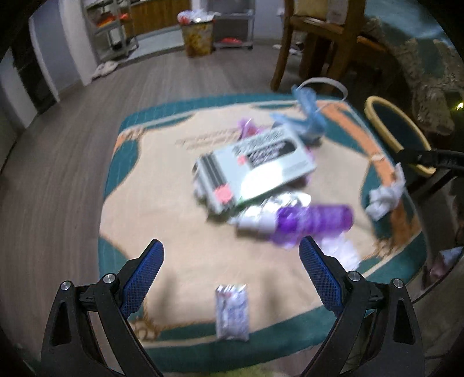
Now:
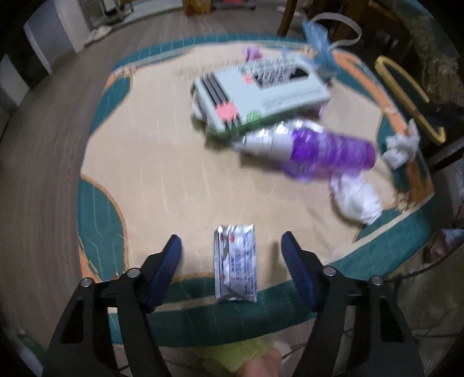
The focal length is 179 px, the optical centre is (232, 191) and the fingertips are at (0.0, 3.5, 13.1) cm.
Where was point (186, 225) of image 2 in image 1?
[193, 284]
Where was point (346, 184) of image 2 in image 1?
[325, 246]
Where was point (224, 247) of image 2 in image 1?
[223, 301]
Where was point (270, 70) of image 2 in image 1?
[261, 148]
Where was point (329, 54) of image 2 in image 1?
[317, 115]
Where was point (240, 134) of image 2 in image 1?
[235, 210]
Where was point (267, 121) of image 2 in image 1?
[258, 198]
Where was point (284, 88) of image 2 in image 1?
[273, 166]
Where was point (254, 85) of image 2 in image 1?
[246, 165]
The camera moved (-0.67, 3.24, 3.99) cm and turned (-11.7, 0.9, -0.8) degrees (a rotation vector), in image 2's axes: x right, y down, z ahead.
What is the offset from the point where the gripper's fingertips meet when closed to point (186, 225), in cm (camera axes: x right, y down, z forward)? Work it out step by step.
In image 1: (193, 284)
Lens distortion: too large to triangulate
Depth by eye: about 13.7 cm
Right of the camera: about -3.7 cm
Down from the camera: about 2.7 cm
Offset = (right, down, depth) - fingertips = (-3.7, 2.7, 13.7) - (0.0, 3.5, 13.1) = (-3.7, -0.8, 0.6) cm
Would the fingertips close on that exact spot? maybe
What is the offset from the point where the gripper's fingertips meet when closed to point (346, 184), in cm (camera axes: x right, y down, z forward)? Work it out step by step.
In image 1: (325, 246)
Lens distortion: too large to triangulate
Depth by eye: about 14.1 cm
Right of the camera: about 10.5 cm
Down from the camera: about -0.7 cm
Offset = (right, down, depth) - fingertips = (10.5, -0.7, 14.1) - (0.0, 3.5, 13.1) = (10.5, -4.2, 1.0) cm
Would the fingertips close on that exact spot? no
